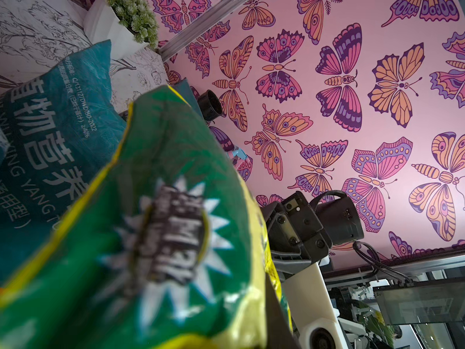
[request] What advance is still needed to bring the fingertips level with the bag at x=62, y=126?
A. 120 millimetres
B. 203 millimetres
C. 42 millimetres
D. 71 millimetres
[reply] A.
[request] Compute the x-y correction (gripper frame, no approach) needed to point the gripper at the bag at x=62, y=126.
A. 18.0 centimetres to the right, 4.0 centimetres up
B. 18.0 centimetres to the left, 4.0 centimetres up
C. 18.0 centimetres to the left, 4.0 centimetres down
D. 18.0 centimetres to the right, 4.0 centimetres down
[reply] B.
